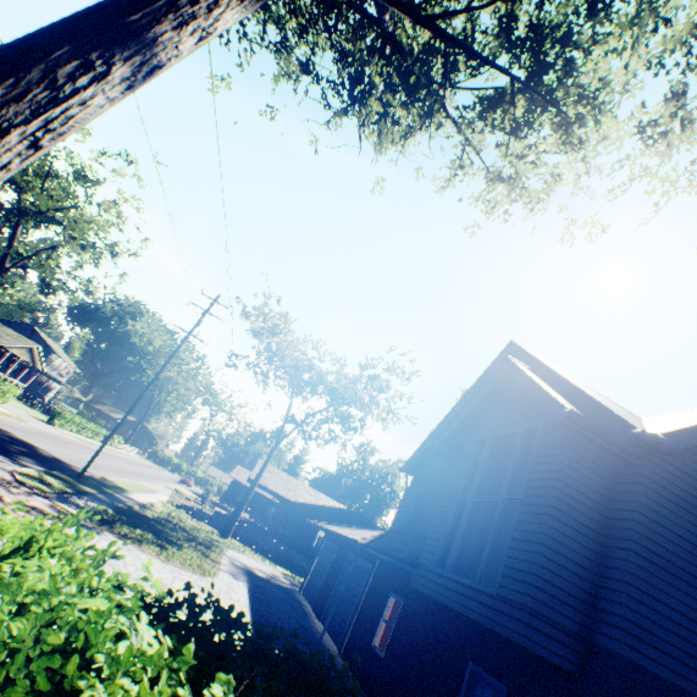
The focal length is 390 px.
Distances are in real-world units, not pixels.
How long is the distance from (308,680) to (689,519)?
24.9ft

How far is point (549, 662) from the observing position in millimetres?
6501

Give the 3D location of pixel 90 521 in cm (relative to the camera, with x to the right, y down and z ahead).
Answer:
(-864, 586, 1304)

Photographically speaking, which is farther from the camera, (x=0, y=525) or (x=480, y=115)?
(x=480, y=115)

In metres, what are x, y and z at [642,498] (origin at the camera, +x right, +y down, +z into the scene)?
(5.10, 2.62, 6.71)

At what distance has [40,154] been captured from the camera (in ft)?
8.10

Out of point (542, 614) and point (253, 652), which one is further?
point (542, 614)

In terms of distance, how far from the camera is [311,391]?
34.0 m

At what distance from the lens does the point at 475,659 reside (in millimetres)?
7964

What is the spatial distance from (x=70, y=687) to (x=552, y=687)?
760cm

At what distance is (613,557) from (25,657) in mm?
7920

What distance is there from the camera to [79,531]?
8.80 feet

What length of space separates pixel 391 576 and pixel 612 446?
9333 mm

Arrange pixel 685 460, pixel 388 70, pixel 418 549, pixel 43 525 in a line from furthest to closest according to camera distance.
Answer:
pixel 418 549 > pixel 388 70 > pixel 685 460 > pixel 43 525

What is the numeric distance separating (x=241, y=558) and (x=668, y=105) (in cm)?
2562

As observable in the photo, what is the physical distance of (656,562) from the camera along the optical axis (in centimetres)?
636

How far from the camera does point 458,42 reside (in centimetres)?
624

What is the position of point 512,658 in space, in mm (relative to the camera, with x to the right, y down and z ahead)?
(3066, 5817, 7200)

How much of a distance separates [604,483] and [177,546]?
52.3 feet

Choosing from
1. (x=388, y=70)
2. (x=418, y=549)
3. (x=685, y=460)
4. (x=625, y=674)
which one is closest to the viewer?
(x=625, y=674)

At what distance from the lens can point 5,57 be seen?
2.23 m

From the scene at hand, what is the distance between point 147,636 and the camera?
6.52 ft

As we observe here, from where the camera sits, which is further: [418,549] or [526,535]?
[418,549]
